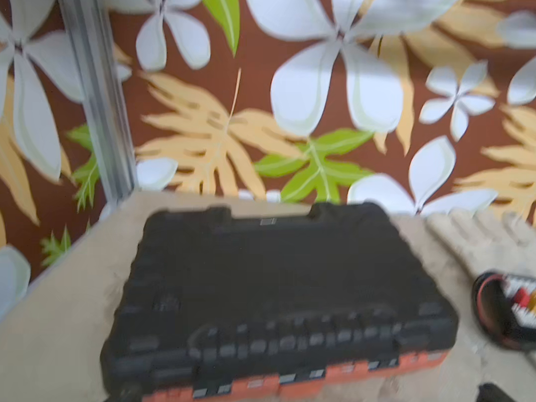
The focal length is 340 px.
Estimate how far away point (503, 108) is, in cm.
46.4
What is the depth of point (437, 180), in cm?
51.9
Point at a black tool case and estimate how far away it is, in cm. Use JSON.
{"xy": [292, 296], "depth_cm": 26.5}
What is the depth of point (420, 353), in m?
0.261
